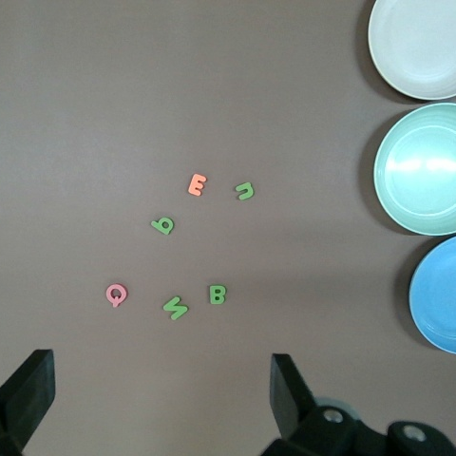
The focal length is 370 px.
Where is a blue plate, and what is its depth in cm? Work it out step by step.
Position in the image: (447, 294)
Edge pixels: (448, 240), (448, 351)
Size in the image = 351 - 240 = 111 px
True size ≈ 18.0 cm
Depth = focal length * true size / size in the image = 370 * 18.0 / 111 = 60.0 cm
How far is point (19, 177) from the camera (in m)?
0.596
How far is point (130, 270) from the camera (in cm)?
60.8
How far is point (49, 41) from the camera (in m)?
0.570
